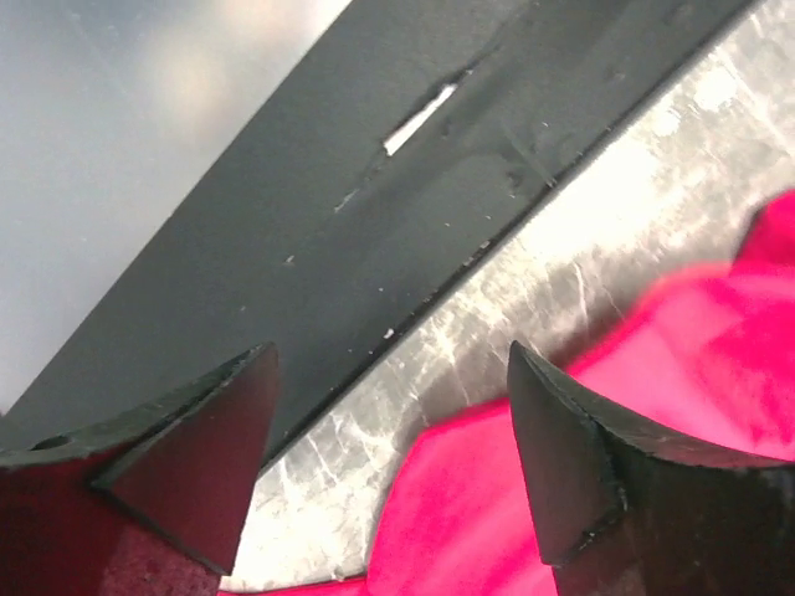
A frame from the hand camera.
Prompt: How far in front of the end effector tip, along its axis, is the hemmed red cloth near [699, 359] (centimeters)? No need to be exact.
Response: 4 cm along the approach axis.

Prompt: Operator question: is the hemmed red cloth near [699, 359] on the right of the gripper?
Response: Yes.

